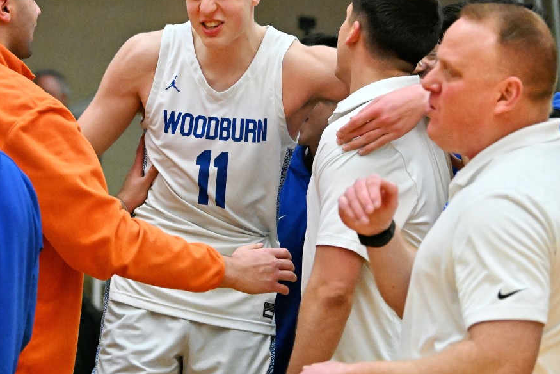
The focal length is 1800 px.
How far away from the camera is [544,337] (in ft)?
10.9

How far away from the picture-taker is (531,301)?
3.03 metres

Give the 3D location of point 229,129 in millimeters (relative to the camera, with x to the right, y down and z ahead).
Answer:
(-174, -197, 6185)

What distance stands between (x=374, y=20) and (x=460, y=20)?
132 cm

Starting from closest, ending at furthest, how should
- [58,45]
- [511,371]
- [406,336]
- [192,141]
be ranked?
[511,371] → [406,336] → [192,141] → [58,45]

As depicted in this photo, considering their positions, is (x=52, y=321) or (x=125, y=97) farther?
(x=125, y=97)

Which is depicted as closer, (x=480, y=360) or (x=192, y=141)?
(x=480, y=360)

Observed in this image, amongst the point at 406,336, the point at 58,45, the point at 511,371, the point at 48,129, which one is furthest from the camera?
the point at 58,45

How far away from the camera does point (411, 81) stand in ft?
16.4

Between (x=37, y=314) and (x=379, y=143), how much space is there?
0.97 m

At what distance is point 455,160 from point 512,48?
8.39ft

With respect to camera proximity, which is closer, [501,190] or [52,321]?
[501,190]

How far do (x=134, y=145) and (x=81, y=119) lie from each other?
7510 mm

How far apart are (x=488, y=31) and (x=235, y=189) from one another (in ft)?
9.19

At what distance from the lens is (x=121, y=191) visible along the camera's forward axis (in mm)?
6475

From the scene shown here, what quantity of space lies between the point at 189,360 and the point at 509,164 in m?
2.93

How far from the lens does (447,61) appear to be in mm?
3501

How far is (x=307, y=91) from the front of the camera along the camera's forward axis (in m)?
6.30

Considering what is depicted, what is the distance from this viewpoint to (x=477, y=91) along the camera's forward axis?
3.43 m

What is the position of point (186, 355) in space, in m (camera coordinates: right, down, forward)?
(-0.32, 0.57, 6.11)

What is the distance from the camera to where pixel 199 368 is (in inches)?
238

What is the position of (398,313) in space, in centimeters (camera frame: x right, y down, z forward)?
(27, 29, 415)

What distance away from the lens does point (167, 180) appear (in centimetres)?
624
